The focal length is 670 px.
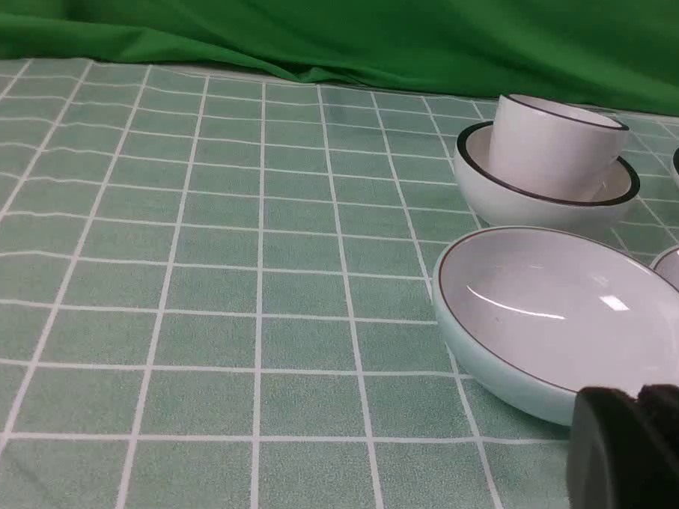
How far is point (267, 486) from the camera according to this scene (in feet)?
0.831

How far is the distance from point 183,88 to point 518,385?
38.8 centimetres

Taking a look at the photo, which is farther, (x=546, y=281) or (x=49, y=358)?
(x=546, y=281)

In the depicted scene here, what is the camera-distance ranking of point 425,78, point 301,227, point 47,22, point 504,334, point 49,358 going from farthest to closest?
point 425,78 > point 47,22 > point 301,227 > point 504,334 > point 49,358

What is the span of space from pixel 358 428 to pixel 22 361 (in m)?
0.143

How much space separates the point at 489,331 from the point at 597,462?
0.823 ft

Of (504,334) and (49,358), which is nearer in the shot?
(49,358)

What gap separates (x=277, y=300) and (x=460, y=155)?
14.3 centimetres

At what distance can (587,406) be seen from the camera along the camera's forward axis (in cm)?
10.8

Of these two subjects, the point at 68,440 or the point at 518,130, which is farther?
the point at 518,130

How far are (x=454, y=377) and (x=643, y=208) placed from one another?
0.852 ft

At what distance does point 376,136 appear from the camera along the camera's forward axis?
526 mm

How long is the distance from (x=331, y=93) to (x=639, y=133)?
283 mm

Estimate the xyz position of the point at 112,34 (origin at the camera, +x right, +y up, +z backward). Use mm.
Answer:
(-182, 177, -557)

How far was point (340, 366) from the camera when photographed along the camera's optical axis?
0.311 m

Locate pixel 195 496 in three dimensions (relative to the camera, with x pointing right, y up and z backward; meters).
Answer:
(-0.052, -0.088, -0.246)

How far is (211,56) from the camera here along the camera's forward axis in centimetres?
58.1

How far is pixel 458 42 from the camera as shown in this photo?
60.9 cm

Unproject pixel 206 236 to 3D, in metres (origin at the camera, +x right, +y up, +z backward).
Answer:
(-0.074, 0.010, -0.383)

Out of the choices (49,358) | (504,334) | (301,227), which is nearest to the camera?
(49,358)

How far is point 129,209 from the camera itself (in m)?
0.395

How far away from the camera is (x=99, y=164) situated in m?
0.432

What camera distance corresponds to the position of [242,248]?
0.377 m
